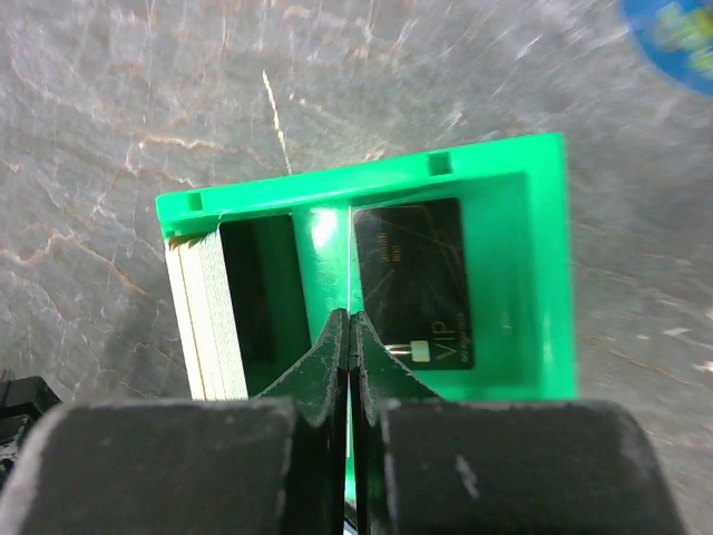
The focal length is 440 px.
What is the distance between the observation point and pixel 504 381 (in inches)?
8.35

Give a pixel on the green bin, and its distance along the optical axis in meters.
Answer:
(537, 280), 0.131 meters

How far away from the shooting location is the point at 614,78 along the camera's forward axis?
0.601ft

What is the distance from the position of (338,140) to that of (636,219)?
14.2cm

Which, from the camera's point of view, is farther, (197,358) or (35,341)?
(35,341)

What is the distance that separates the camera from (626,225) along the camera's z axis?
191 mm

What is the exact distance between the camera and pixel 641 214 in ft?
0.619

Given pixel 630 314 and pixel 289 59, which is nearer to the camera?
pixel 630 314

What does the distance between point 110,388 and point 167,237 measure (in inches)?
6.38

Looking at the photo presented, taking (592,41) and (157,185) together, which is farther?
(157,185)

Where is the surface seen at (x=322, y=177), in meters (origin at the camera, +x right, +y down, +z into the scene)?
(-0.011, -0.030, 0.144)

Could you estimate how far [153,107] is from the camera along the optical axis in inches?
9.75

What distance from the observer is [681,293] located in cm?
18.9

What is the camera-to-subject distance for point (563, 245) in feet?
0.416

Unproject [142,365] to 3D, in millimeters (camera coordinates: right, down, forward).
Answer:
(-138, 62, 281)

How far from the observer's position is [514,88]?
0.638 feet

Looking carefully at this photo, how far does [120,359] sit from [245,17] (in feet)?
0.728

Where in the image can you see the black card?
(412, 280)

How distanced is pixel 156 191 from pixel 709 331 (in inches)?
11.39
